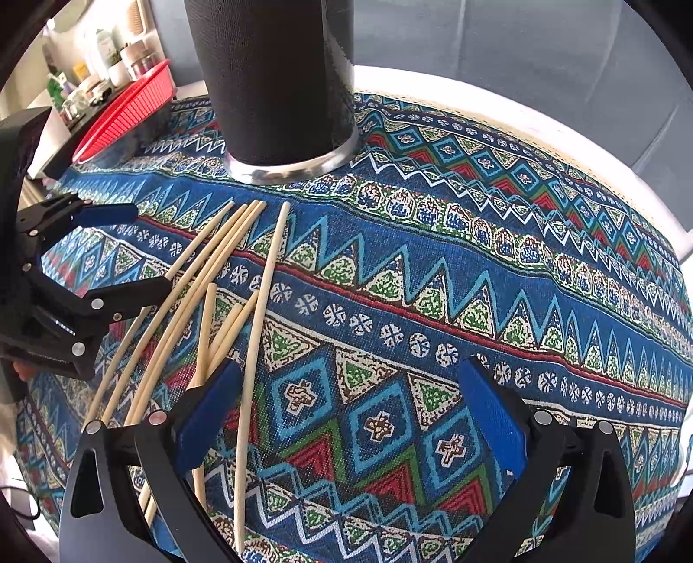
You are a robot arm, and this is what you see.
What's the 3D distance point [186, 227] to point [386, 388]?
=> 6.4 inches
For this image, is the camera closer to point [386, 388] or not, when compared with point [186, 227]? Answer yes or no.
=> Yes
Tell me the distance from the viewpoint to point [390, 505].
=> 3.4 inches
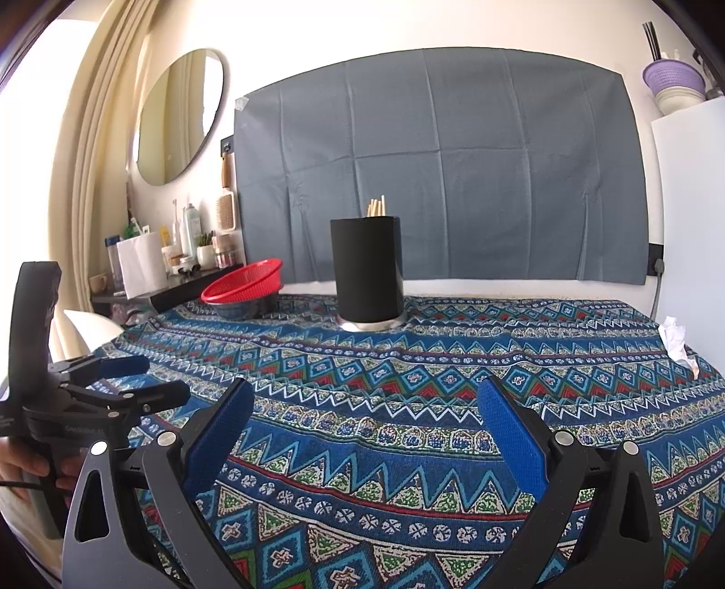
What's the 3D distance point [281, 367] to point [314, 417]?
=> 4.2 inches
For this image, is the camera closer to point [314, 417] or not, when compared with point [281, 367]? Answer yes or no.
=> Yes
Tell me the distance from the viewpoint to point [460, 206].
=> 23.0 inches
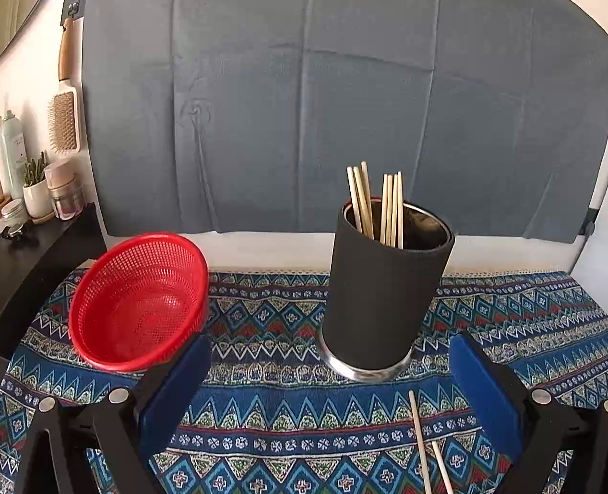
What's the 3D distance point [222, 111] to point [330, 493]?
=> 19.3 inches
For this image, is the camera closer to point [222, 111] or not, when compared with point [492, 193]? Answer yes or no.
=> Yes
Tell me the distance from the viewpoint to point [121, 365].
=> 8.4 inches
